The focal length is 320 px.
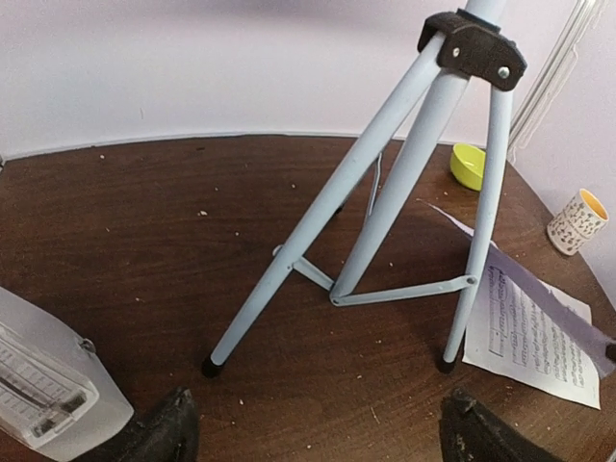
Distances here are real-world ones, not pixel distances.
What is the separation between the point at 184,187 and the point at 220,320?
20.6cm

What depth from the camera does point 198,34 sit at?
38.9cm

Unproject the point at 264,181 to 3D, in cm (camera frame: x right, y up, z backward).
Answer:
(-7.6, 8.7, -46.3)

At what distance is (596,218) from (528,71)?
40.5 cm

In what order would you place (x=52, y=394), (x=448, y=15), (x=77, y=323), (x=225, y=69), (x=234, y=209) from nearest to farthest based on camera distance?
(x=448, y=15), (x=52, y=394), (x=77, y=323), (x=234, y=209), (x=225, y=69)

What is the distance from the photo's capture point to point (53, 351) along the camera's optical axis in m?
0.160

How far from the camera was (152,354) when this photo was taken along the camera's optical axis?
274 millimetres

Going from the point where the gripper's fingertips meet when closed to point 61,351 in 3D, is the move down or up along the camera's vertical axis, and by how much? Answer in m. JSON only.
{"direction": "down", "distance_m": 0.027}

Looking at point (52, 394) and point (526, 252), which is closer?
point (52, 394)

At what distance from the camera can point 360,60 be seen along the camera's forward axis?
19.72 inches

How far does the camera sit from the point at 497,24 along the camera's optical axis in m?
0.123

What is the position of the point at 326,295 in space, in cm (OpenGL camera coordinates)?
(1.2, -6.2, -36.4)

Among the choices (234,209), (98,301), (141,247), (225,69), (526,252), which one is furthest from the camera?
(526,252)

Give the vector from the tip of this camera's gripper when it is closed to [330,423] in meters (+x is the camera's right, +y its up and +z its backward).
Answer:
(0.012, -0.120, -0.181)

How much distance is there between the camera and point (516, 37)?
1.706ft

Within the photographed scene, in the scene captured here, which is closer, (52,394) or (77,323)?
(52,394)

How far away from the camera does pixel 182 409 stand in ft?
0.269

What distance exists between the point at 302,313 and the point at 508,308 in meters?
0.305

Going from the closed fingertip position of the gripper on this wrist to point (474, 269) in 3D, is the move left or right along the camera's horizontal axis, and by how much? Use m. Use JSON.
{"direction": "right", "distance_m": 0.119}

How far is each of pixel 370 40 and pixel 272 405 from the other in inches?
21.65

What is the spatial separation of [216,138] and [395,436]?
497mm

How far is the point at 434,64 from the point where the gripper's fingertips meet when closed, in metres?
0.153

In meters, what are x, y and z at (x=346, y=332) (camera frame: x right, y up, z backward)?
(0.033, -0.099, -0.340)

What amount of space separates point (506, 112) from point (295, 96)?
1.437ft

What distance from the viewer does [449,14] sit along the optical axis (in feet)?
0.399

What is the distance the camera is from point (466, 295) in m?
0.245

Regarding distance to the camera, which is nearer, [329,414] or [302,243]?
[302,243]
